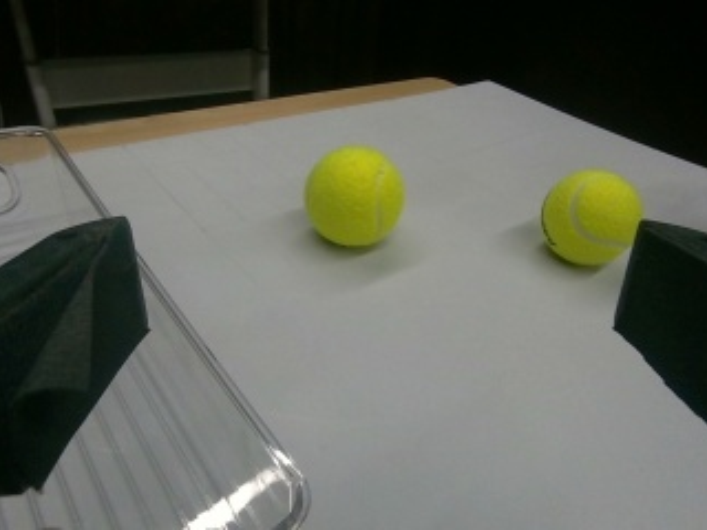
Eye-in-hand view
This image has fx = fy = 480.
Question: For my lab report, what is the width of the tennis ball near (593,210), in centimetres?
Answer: Around 6.3cm, I'd say.

